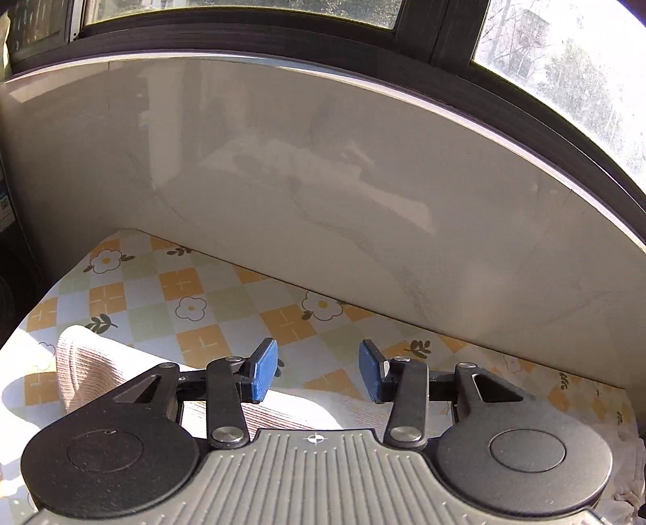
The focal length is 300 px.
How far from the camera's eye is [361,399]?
0.308 m

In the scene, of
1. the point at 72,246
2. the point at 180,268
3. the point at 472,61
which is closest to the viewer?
the point at 472,61

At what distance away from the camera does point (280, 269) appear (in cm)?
42.3

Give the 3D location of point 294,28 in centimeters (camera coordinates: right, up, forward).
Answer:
(-3.4, 31.0, 28.9)

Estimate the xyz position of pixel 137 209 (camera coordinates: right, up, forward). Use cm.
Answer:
(-30.5, 10.5, 42.5)

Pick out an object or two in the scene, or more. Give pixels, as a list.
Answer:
- dark-framed window [565, 72]

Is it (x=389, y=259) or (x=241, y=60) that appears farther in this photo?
(x=389, y=259)

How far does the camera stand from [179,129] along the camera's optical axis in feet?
1.063

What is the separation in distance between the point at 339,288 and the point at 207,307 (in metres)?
0.180

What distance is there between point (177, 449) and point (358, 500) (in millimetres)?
38

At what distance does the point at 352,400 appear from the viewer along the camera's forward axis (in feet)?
0.999

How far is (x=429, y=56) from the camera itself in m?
0.273

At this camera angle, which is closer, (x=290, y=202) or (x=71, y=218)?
(x=290, y=202)

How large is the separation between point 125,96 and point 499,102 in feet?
1.599

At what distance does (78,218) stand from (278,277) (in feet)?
1.541

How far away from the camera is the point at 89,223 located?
1.557ft

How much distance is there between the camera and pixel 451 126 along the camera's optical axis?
0.254m

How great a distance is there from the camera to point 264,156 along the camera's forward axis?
1.080 feet
